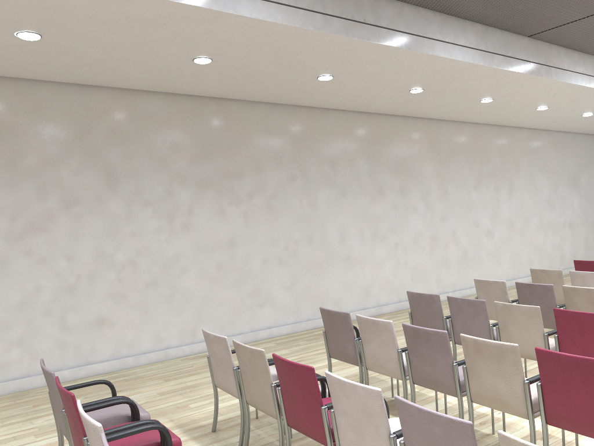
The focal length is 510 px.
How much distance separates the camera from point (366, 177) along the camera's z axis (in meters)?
8.88

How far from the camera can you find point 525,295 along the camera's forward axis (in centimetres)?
589

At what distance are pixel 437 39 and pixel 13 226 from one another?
522 centimetres

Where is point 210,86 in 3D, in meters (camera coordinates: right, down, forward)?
(-1.11, -1.75, 6.58)

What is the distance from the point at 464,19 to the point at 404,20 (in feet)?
3.44

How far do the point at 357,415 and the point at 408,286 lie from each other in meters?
6.86

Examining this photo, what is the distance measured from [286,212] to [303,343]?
6.55 feet

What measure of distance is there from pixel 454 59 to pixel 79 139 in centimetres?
454

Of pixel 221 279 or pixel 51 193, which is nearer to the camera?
pixel 51 193

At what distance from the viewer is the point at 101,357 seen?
6290 millimetres

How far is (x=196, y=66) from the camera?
5.71 metres

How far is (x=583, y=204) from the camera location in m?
13.2

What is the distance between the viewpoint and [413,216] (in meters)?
9.54

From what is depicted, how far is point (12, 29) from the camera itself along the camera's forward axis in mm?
4393

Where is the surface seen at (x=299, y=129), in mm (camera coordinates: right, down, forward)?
(41, -1478, 8077)

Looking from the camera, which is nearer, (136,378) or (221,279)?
(136,378)

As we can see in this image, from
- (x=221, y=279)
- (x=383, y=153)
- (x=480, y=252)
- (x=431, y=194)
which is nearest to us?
(x=221, y=279)

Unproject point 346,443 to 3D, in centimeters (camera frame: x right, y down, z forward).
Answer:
(28, 125, 293)

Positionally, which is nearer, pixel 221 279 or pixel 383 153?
pixel 221 279

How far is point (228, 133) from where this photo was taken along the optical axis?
7.36 meters

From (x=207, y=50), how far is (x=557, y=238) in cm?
1043

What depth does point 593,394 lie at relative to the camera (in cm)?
297

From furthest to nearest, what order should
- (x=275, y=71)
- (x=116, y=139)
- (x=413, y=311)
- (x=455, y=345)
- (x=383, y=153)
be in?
1. (x=383, y=153)
2. (x=116, y=139)
3. (x=275, y=71)
4. (x=413, y=311)
5. (x=455, y=345)
